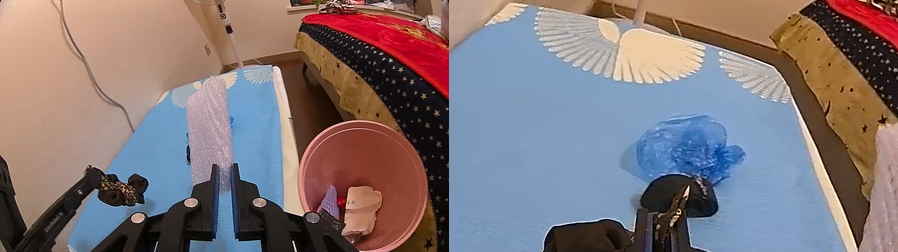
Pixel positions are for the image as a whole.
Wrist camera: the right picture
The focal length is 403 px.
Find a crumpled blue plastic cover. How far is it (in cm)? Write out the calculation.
Location: (685, 149)
Endpoints: (634, 144), (744, 153)
Span in pixels = √((744 - 634)² + (153 - 144)²) = 110 px
Physical span ≈ 10.9 cm
Distance from the camera = focal length × physical span / span in pixels = 403 × 10.9 / 110 = 39.9 cm
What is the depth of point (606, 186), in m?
0.341
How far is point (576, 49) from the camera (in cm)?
54.8
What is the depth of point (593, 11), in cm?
157.4
